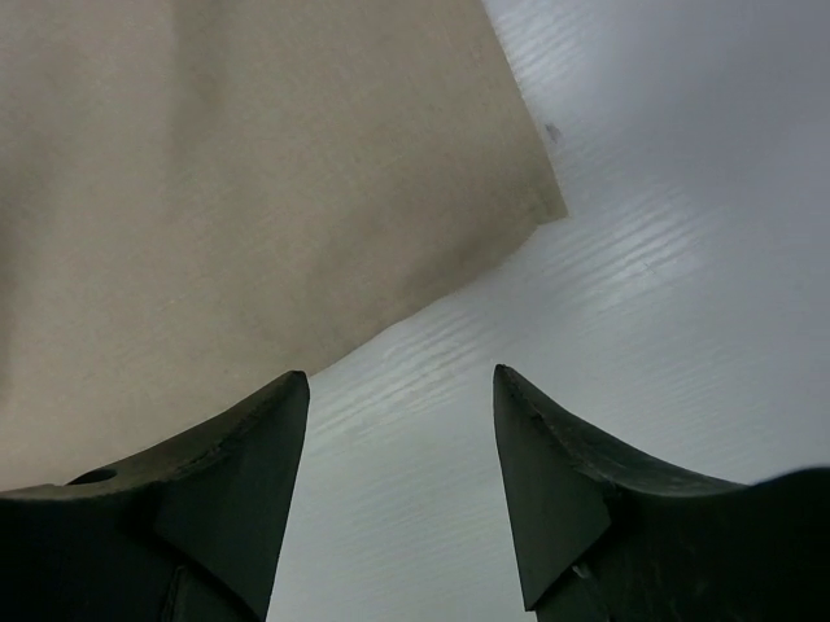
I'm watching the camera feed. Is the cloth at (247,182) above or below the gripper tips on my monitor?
Above.

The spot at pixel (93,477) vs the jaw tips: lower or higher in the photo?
Lower.

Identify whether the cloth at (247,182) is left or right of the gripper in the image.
Left.

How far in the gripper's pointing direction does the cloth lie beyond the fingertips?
9.2 centimetres.

